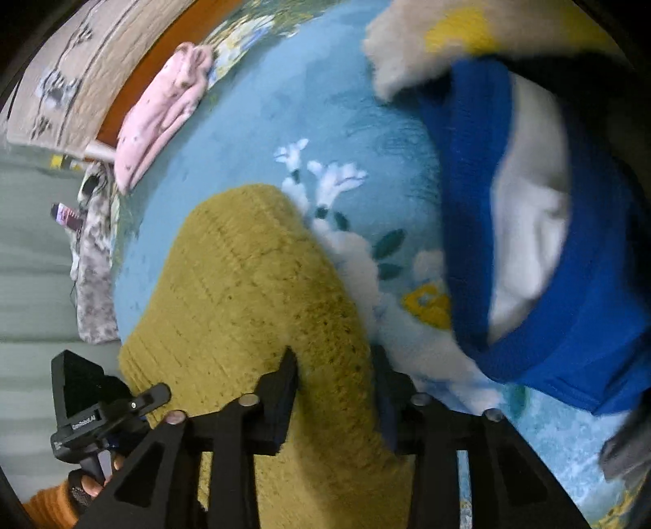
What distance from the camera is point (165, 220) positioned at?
0.298 metres

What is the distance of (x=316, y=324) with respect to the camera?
0.122 meters

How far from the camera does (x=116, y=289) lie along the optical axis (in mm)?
429

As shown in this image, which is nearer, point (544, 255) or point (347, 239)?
point (544, 255)

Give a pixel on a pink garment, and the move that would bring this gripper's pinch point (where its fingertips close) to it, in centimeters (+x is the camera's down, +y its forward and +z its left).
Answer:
(162,110), offset (-33.4, 14.8, 28.5)

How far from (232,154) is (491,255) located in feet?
0.850

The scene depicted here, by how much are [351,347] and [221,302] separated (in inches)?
3.36

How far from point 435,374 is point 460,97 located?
14.2 cm

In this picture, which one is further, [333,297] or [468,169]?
[333,297]

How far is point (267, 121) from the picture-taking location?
0.209 m

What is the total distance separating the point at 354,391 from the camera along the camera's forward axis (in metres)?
0.113

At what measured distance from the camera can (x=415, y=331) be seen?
5.47 inches

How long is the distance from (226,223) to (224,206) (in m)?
0.012

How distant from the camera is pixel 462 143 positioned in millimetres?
81

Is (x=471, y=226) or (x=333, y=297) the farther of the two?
(x=333, y=297)

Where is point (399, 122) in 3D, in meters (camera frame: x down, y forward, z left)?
(-0.115, 0.145, -0.049)

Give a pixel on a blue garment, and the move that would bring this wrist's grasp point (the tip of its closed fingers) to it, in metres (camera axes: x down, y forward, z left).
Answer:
(480, 244), offset (-0.054, -0.036, -0.064)

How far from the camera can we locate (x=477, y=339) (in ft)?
0.337

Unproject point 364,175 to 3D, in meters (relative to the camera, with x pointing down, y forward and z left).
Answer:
(-0.074, 0.158, -0.024)
